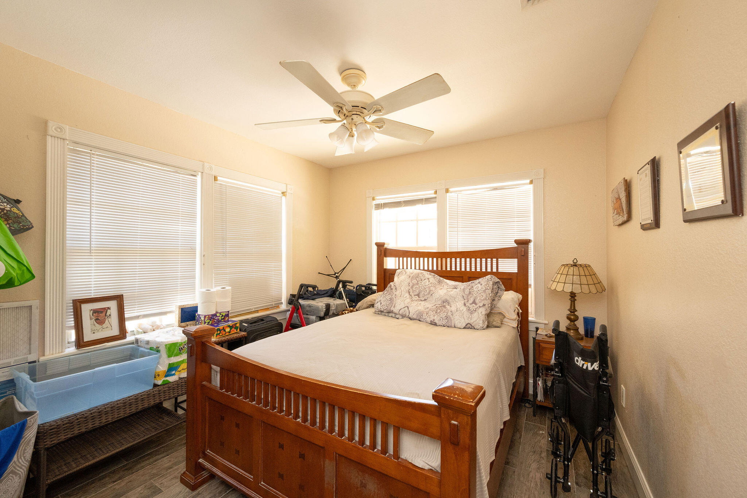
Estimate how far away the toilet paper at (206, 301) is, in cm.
231.7
